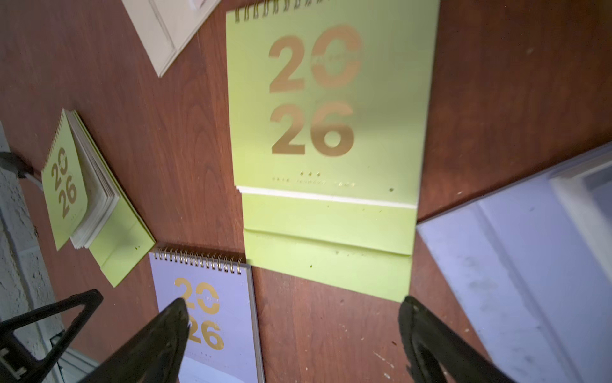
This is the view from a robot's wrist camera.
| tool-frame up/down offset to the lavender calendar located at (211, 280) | 103 mm down |
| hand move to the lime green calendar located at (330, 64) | 24 mm to the right, then 94 mm up, then 123 mm forward |
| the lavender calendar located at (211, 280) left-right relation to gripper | Left |
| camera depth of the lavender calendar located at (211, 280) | 238 mm |
